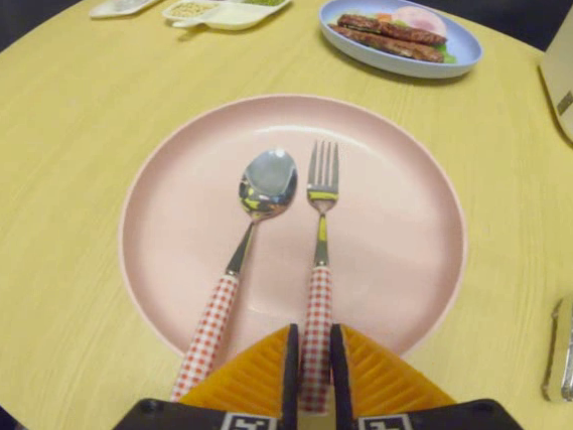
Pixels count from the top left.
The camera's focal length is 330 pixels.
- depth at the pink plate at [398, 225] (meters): 0.196
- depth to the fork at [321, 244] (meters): 0.185
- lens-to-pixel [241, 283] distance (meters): 0.176
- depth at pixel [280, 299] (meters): 0.172
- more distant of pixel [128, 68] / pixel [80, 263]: pixel [128, 68]
